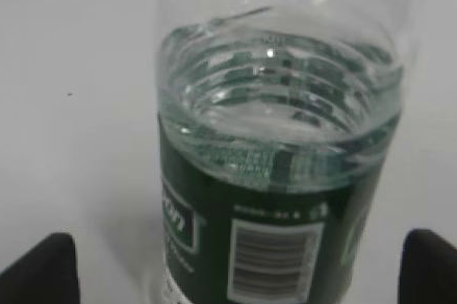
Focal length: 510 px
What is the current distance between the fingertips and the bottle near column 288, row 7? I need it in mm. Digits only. 259
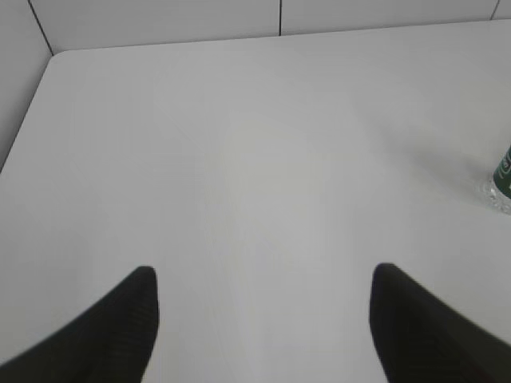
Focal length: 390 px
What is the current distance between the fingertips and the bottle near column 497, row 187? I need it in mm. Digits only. 428
